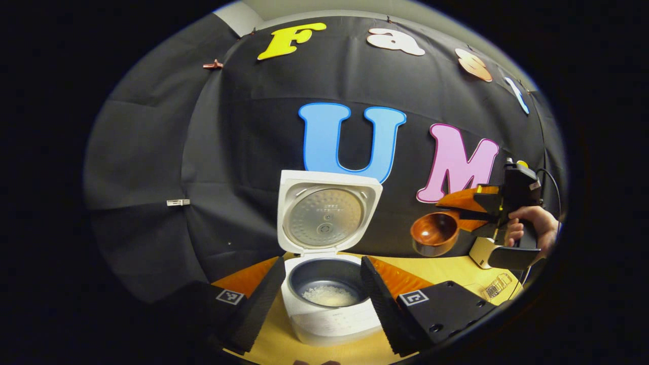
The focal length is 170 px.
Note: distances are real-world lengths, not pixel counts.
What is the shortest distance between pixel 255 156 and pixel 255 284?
21.62 inches

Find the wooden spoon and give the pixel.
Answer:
[434,233]

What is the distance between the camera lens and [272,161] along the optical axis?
1.801 ft

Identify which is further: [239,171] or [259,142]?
[239,171]

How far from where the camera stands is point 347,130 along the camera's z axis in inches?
18.53

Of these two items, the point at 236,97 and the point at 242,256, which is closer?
the point at 236,97

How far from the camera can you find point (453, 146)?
406 millimetres

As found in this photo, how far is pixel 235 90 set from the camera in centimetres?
47.2

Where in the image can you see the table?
(456, 268)

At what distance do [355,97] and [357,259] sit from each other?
1.840 feet

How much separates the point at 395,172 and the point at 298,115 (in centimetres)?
37.5

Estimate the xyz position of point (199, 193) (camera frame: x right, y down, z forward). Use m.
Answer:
(-0.494, 0.032, 0.504)

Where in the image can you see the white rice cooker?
(330, 324)

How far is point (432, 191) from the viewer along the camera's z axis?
47.5 centimetres

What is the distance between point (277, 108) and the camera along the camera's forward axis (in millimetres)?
481

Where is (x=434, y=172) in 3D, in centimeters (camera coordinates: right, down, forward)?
(36.8, -5.4, 45.2)

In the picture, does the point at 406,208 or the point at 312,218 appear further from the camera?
the point at 406,208

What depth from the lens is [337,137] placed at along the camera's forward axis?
0.481m

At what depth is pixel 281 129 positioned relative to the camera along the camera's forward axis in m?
0.504

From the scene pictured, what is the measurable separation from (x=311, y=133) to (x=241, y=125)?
28.4 centimetres
